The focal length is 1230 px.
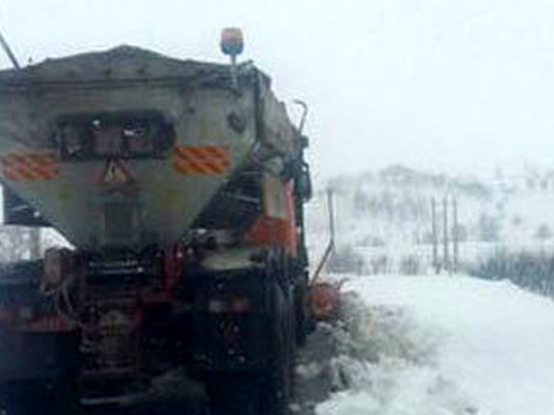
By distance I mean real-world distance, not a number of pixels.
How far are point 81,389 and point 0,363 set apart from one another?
803 millimetres

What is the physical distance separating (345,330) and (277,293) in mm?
6625

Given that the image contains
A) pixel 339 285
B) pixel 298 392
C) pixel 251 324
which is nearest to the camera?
pixel 251 324

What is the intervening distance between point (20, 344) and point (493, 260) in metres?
51.8

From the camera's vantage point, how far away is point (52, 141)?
10.7 metres

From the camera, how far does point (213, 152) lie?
34.6 feet

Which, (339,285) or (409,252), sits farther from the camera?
(409,252)

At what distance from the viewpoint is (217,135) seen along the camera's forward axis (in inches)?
415

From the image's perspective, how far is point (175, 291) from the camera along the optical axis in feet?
34.7

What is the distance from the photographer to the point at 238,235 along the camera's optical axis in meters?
12.0

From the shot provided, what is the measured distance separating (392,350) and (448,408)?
14.3ft

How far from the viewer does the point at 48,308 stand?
10.5m

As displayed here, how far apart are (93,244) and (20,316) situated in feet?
2.92

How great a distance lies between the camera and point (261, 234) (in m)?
12.6

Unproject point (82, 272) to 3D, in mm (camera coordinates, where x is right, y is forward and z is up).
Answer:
(-1631, 10578, -551)

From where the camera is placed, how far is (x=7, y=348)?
10.5 metres

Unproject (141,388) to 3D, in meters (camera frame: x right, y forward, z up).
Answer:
(-1.17, 10.85, -1.57)

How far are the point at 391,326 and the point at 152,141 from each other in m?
6.84

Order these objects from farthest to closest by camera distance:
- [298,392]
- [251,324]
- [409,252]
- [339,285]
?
[409,252] > [339,285] > [298,392] > [251,324]

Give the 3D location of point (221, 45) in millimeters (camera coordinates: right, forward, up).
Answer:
(-466, 10467, 1376)

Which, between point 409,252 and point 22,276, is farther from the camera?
point 409,252

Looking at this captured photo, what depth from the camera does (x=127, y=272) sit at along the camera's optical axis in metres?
10.5

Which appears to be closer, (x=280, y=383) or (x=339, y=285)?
(x=280, y=383)
